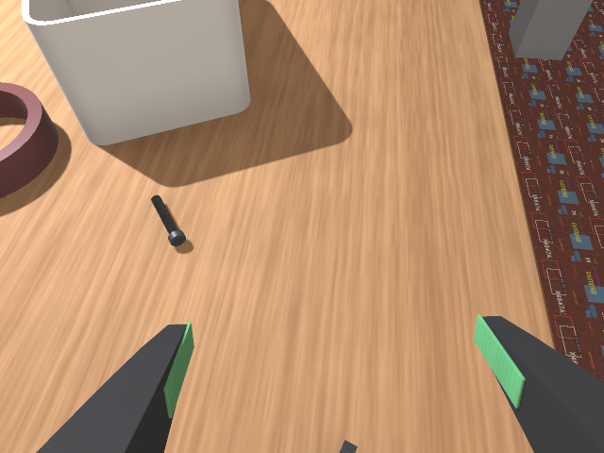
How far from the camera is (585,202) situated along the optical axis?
1390 mm

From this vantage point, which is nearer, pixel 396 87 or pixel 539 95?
pixel 396 87

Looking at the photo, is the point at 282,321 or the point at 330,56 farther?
the point at 330,56

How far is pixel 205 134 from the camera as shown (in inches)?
12.17

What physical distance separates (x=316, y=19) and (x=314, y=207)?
0.22 m

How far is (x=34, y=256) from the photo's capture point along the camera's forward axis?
25.0 centimetres

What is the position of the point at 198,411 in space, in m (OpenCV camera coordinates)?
(-0.047, 0.085, 0.200)

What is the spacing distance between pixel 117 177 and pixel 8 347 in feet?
0.38

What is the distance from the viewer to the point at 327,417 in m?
0.20

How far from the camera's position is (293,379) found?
0.683 feet

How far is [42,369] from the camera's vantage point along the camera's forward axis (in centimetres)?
21.2

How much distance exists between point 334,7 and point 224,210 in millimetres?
254

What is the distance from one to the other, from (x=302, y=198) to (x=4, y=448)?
192 mm

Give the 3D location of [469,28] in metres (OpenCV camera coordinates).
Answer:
(0.148, -0.174, 0.387)

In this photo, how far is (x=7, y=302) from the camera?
9.19 inches

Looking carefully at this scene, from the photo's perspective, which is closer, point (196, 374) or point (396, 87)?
point (196, 374)

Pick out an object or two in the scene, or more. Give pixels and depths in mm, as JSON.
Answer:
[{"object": "bolt", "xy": [168, 222], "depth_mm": 255}, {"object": "bin", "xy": [142, 62], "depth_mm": 268}]

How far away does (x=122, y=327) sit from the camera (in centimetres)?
22.4
